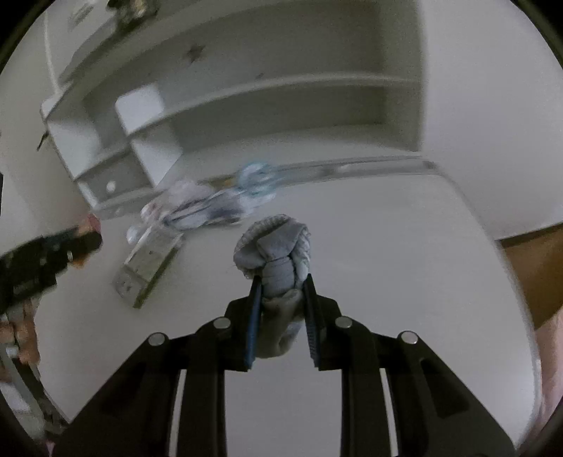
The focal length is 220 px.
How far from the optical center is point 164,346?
0.205 feet

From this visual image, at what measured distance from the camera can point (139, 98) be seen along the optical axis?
306 mm

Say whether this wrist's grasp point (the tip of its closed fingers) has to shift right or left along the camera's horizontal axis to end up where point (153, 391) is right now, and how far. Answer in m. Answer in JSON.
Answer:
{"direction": "left", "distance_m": 0.040}

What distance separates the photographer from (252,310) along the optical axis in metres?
0.088

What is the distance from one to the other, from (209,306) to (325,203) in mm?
179

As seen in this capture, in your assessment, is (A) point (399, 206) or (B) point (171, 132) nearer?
(A) point (399, 206)

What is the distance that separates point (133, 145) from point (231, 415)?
43.2cm

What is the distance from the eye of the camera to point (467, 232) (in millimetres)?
186

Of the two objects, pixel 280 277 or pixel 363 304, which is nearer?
pixel 280 277

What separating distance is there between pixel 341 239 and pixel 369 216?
0.048 meters

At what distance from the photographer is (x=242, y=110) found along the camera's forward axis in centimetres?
38.5

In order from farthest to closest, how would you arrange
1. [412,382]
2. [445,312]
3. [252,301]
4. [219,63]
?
[219,63] > [445,312] > [252,301] > [412,382]

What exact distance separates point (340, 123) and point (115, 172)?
492mm

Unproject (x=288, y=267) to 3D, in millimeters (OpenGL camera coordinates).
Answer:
(3, -17, -108)

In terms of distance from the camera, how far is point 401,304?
159 millimetres

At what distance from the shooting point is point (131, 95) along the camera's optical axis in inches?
11.07

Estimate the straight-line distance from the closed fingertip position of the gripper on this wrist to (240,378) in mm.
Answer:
86

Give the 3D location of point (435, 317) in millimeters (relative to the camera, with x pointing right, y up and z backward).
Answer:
(131, -72, -141)

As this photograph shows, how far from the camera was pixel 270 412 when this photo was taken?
0.391ft

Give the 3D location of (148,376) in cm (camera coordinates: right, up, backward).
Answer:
(-4.3, -4.6, -4.8)

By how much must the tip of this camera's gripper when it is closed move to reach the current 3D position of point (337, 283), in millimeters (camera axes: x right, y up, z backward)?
(49, -8, -58)

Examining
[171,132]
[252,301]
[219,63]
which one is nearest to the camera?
[252,301]

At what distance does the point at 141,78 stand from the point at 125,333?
0.507 meters

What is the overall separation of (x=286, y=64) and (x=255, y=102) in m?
0.099

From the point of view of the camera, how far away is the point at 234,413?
0.120m

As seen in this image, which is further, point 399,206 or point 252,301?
point 399,206

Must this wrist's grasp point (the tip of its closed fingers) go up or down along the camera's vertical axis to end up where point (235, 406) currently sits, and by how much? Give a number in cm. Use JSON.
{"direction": "down", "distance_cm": 9.7}
